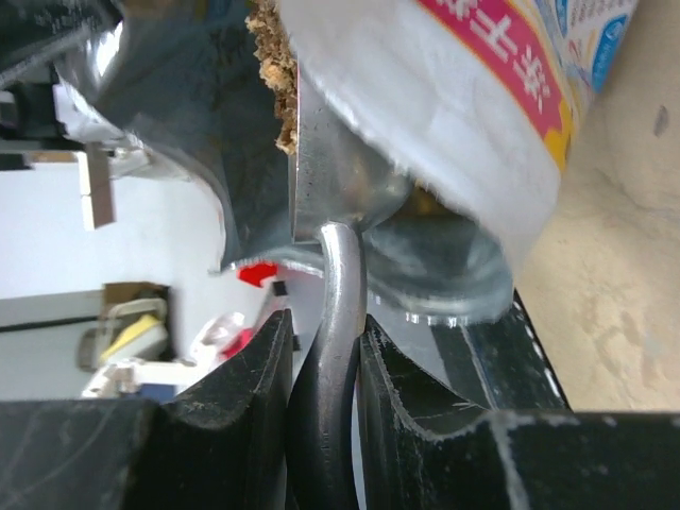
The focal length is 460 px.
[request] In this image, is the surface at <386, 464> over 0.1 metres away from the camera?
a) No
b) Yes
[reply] a) No
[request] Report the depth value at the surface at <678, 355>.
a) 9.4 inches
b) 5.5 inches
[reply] a) 9.4 inches
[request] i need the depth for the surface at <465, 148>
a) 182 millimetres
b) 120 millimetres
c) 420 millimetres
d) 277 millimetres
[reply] b) 120 millimetres
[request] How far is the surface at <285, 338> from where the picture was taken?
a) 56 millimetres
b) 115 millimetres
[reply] b) 115 millimetres
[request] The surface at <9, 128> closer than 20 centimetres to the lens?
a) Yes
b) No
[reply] b) No
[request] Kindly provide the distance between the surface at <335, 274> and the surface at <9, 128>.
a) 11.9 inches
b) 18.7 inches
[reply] b) 18.7 inches
